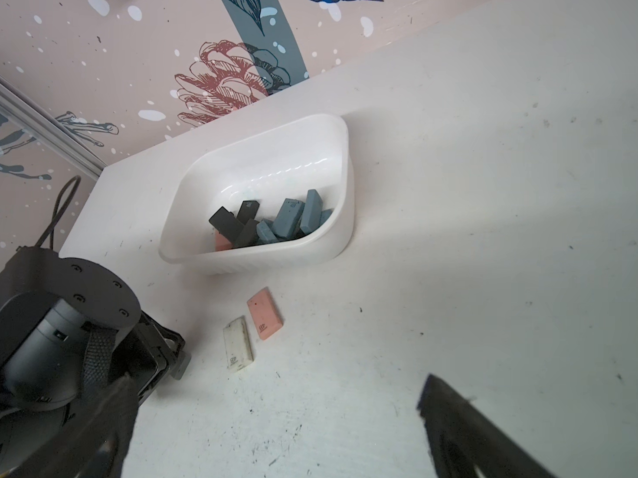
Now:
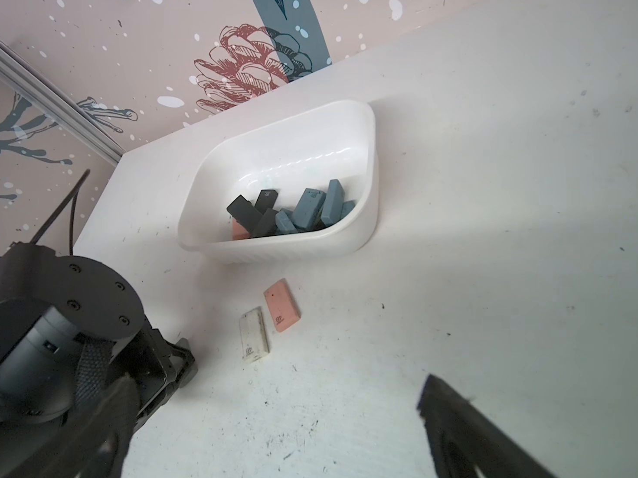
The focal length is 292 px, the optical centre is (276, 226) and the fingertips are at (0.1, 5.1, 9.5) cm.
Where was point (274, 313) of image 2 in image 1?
[258, 321]
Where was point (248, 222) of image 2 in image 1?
[231, 232]
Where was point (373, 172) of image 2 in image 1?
[347, 182]
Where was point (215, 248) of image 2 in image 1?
[199, 259]
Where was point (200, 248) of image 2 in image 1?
[183, 261]
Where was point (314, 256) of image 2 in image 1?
[295, 264]
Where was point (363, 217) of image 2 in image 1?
[339, 225]
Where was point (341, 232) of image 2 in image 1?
[319, 239]
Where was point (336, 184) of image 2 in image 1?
[314, 194]
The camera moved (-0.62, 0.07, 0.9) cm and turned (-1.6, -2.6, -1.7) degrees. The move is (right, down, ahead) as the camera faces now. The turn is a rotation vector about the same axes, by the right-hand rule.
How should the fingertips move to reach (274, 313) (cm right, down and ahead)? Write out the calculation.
In image 1: (258, 321)
Lens distortion: small
Corrected for the turn = (258, 321) rotated by (1.6, 2.6, 1.7) degrees = (269, 312)
Parallax in x = 269 - 274 = -5 px, too small to triangulate
Estimated depth ~ 29.9 cm
Right of the camera ~ -0.1 cm
Down from the camera ~ 8.3 cm
Offset = (right, down, depth) - fingertips = (-0.1, 8.3, 29.9) - (0.1, 5.1, 9.5) = (-0.2, 3.2, 20.4) cm
If I closed now, would that point be between the fingertips? no
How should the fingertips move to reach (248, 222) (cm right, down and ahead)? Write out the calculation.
In image 1: (231, 232)
Lens distortion: small
Corrected for the turn = (231, 232) rotated by (1.6, 2.6, 1.7) degrees = (244, 223)
Parallax in x = 244 - 248 = -4 px, too small to triangulate
Estimated depth ~ 35.2 cm
Right of the camera = (x - centre x) * depth / focal length = (248 - 276) * 35.2 / 292 = -3.4 cm
Down from the camera = (y - centre y) * depth / focal length = (222 - 226) * 35.2 / 292 = -0.5 cm
Offset = (right, down, depth) - fingertips = (-3.4, -0.5, 35.2) - (0.1, 5.1, 9.5) = (-3.5, -5.6, 25.7) cm
If I closed now, would that point be between the fingertips? no
